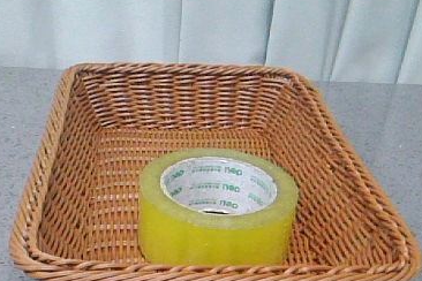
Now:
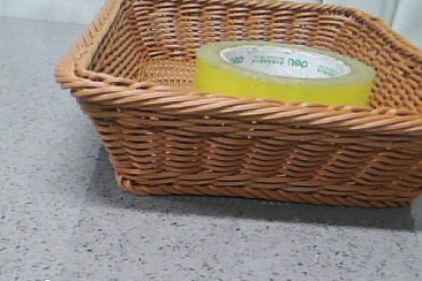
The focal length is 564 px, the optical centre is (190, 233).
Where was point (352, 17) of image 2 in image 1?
[291, 82]
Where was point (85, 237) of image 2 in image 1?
out of view
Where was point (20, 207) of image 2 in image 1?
out of view
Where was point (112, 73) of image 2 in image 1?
[64, 187]
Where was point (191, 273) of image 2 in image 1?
out of view
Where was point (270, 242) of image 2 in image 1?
out of view
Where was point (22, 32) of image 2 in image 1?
out of view
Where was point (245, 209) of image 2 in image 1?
out of view
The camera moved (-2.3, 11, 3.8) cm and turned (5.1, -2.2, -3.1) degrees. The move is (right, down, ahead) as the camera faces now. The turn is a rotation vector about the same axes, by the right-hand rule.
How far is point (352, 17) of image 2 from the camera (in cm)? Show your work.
In image 1: (291, 82)
Lens distortion: small
With the camera's turn undone = (291, 82) rotated by (-5.1, 2.2, 3.1) degrees = (318, 140)
Parallax in y = 140 - 17 = 123 px
Pixels from centre = 140 - 233 = -93 px
Depth = (focal length * move down - pixels from centre * move ahead) / parallax = (564 * 11 - (-93) * 3.8) / 123 = (6204 - (-353.4)) / 123 = 6557.4 / 123 = 53.3 cm
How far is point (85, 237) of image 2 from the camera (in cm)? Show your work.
In image 1: out of view, so can't triangulate
Depth ~ 27.4 cm
